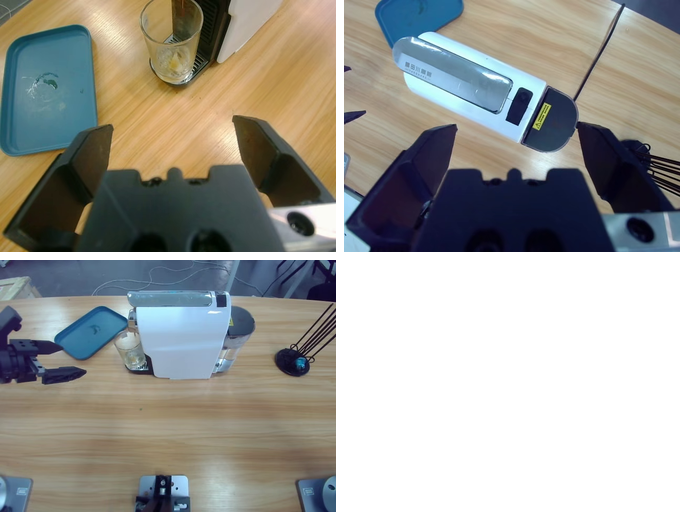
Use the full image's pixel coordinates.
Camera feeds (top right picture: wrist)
Determine whether the white coffee machine at (470, 86) is wider than 23 cm. True or false?
Answer: False
Measure longest side of the white coffee machine at (470, 86).
Answer: Around 28.9 cm
what depth is the white coffee machine at (470, 86) at
Answer: Around 20.5 cm
